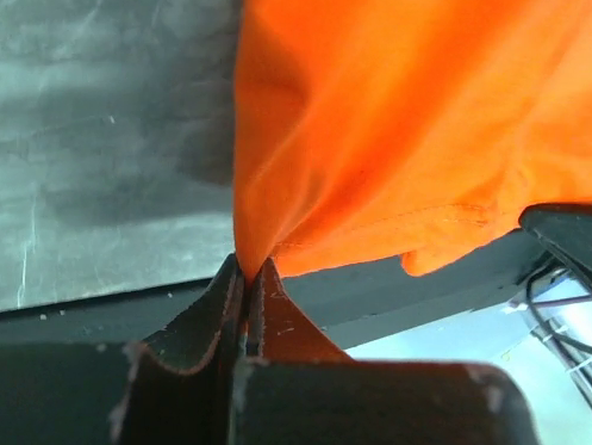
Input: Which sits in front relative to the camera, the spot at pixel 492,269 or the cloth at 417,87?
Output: cloth at 417,87
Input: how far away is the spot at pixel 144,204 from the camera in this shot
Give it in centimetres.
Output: 14.3
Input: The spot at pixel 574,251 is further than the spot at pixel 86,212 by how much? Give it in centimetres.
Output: 9.3
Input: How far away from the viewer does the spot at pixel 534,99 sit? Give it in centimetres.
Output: 17.7
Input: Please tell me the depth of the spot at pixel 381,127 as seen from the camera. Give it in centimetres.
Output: 15.3
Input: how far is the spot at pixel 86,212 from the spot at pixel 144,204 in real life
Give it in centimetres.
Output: 1.7
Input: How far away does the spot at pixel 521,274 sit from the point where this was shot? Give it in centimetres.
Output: 41.6
